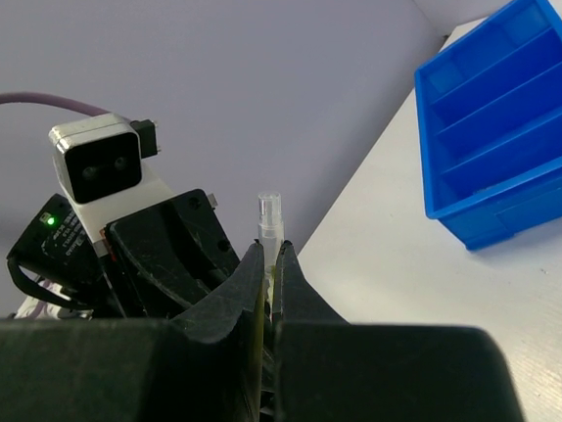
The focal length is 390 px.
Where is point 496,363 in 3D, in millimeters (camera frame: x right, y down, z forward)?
(18, 13, 32)

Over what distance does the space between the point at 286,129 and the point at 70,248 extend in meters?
0.558

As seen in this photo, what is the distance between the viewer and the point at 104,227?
21.1 centimetres

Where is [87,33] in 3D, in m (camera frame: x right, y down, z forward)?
(-0.312, -0.286, 0.615)

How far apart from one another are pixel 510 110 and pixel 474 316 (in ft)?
0.887

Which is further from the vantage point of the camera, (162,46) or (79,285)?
(162,46)

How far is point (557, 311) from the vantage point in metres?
0.350

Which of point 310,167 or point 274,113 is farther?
point 310,167

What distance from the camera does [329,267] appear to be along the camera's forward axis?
66.4cm

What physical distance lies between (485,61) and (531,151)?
24.4cm

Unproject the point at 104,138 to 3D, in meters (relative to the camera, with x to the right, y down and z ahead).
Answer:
(-0.094, -0.039, 0.204)

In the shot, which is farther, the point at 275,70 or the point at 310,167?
the point at 310,167

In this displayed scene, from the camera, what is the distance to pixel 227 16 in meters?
0.688

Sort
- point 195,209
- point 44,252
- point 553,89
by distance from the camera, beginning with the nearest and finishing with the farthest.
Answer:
point 195,209
point 44,252
point 553,89

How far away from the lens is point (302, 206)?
0.806 metres

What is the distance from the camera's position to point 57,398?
0.101 ft

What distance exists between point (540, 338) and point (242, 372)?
385mm

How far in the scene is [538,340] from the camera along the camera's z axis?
0.349 meters

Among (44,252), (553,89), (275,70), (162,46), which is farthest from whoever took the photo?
(275,70)

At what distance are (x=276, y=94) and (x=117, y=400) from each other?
2.477ft

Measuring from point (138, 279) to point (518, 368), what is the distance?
1.134 ft

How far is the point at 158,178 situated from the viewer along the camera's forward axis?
0.241 m

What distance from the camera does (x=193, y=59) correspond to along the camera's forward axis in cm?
67.9
